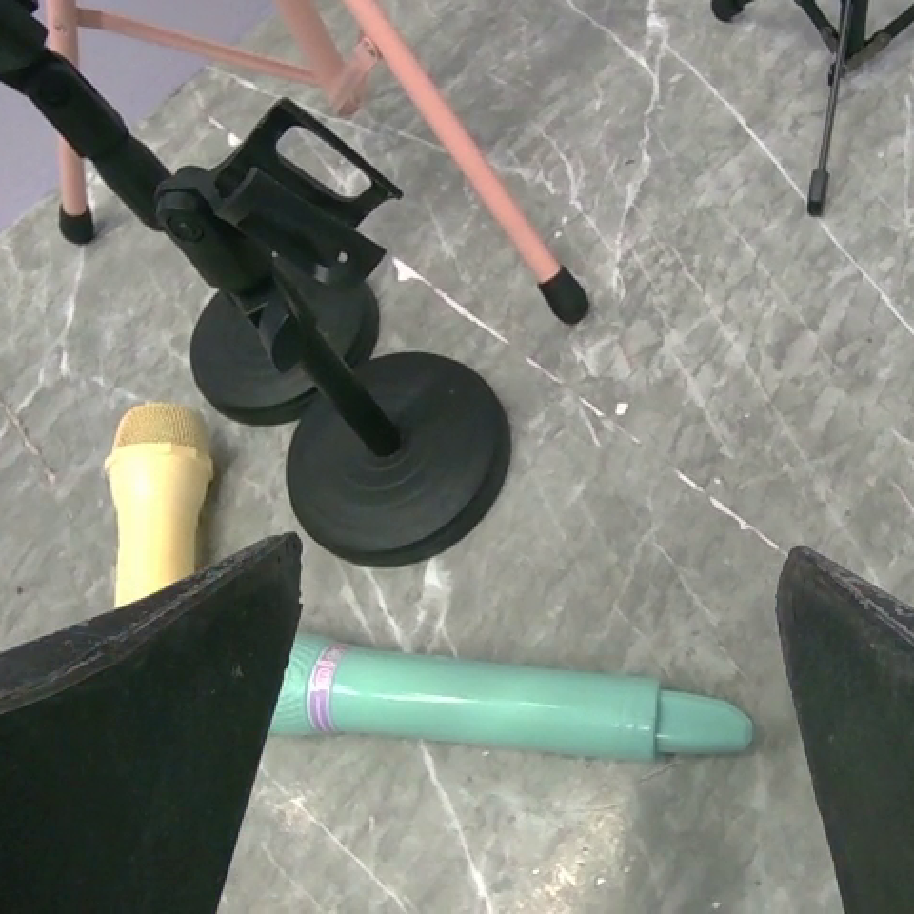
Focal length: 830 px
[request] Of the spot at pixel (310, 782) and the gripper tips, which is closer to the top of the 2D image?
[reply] The gripper tips are closer to the top edge than the spot at pixel (310, 782).
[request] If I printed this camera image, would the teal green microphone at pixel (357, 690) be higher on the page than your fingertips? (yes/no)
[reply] No.
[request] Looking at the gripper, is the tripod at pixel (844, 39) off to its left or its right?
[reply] right
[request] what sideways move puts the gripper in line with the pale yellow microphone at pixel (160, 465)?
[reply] Roughly 19.5 cm left.
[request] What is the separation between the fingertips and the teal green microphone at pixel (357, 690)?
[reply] 21.4 cm away.
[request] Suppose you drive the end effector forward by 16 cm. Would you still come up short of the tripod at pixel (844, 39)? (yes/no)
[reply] Yes
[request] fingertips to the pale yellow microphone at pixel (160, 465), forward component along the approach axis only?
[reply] 16.7 cm more.
